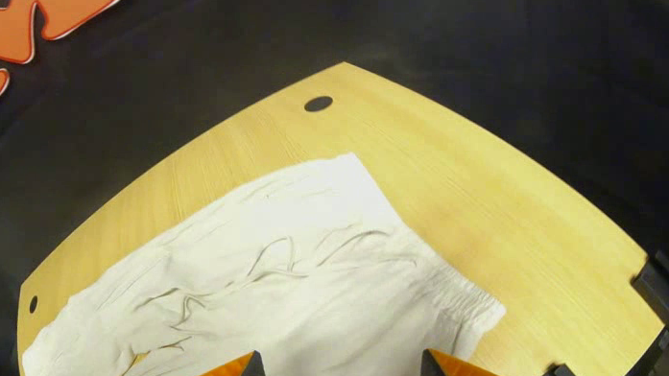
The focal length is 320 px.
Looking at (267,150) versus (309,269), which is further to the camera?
(267,150)

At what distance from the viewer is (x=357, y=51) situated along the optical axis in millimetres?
607

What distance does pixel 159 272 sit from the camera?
0.36 metres

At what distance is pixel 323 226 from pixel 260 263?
0.08 m

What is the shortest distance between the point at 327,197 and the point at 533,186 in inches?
9.74

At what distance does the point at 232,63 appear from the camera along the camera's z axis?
1.604 ft

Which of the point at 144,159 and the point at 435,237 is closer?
the point at 435,237

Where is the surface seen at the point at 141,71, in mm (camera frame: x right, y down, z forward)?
(-305, -225, 395)

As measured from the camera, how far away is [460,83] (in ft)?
2.17

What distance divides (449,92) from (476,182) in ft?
1.47

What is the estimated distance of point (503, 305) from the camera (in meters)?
0.22

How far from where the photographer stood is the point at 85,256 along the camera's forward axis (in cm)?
46.5

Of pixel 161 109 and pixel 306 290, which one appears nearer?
pixel 306 290

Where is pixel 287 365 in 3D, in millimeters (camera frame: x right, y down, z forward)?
(-44, 184, 238)

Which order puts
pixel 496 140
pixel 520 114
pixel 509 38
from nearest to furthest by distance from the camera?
pixel 496 140 → pixel 509 38 → pixel 520 114

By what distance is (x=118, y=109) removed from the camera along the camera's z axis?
16.36 inches

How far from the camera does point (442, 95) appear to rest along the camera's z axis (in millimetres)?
692

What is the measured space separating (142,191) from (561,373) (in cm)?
69.6

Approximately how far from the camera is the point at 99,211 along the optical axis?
21.37 inches

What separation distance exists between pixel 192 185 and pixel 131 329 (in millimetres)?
278

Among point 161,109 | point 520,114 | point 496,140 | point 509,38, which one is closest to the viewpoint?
point 496,140

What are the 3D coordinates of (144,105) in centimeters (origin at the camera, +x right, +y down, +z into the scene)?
(-32.3, -17.4, 44.4)

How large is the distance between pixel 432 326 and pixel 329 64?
584 mm
